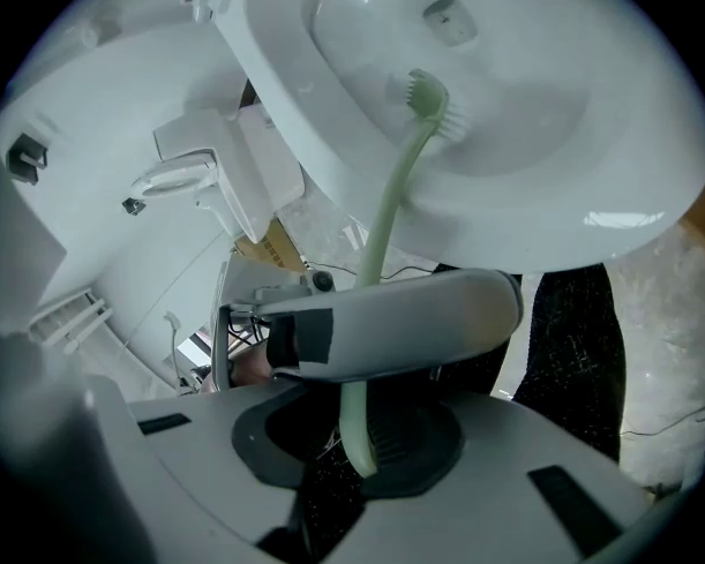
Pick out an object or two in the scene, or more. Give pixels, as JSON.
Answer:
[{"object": "bowl", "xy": [632, 162]}]

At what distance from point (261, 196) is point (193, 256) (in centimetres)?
222.5

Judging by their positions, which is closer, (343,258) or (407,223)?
(407,223)

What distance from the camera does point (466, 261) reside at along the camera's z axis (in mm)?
107

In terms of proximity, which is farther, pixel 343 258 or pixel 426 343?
pixel 343 258

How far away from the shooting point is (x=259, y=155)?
2.373 ft

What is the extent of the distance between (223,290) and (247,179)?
916mm

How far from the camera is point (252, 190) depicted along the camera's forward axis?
29.36 inches

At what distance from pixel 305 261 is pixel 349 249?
813mm

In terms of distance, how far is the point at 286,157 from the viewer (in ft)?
2.667

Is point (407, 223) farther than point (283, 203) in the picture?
No

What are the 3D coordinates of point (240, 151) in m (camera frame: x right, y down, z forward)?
(-0.547, -0.642, 0.646)

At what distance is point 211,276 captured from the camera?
2252 mm

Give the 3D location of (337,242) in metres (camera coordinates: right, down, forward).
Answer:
(-0.094, -0.247, 1.072)

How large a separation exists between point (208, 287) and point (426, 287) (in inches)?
125.35

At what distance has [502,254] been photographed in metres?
0.086

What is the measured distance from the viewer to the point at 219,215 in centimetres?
165.4

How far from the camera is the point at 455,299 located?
0.046 m
